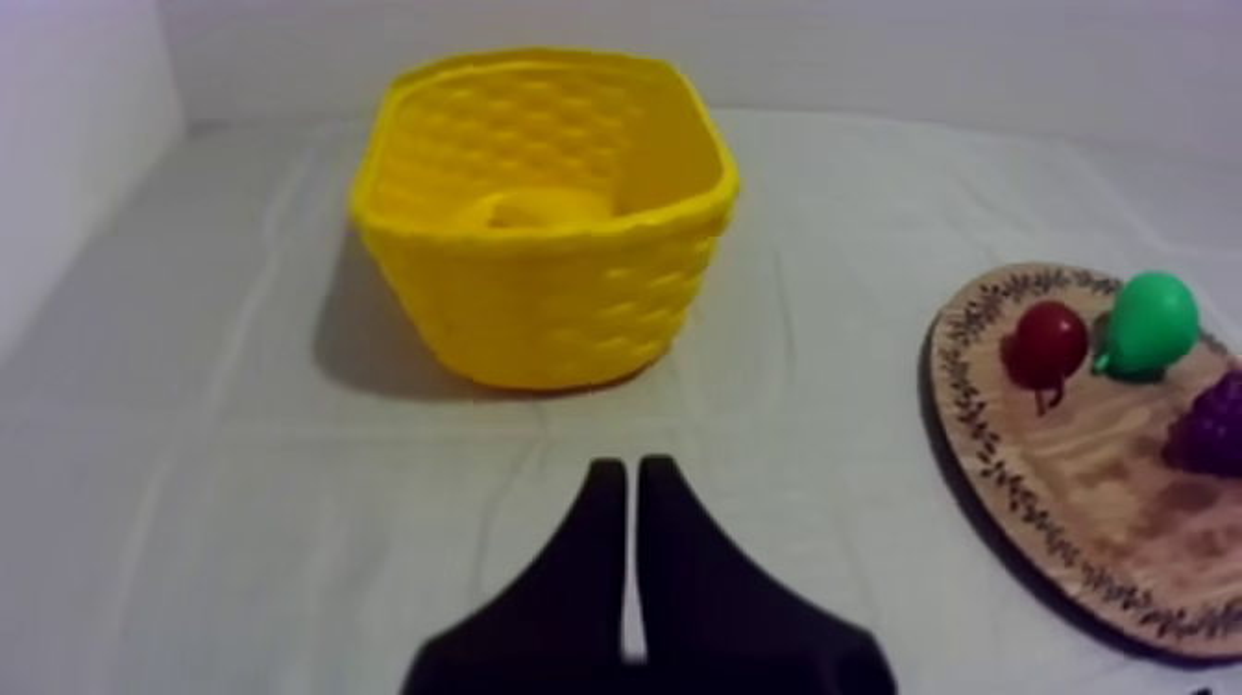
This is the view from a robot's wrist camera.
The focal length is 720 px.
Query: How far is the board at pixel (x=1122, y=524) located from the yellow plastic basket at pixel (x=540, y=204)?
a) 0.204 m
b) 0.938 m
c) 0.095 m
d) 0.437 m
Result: d
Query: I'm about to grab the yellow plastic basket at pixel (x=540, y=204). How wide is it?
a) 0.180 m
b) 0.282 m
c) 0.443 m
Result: a
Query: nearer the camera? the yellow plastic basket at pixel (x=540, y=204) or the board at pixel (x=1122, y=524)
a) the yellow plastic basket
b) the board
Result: b
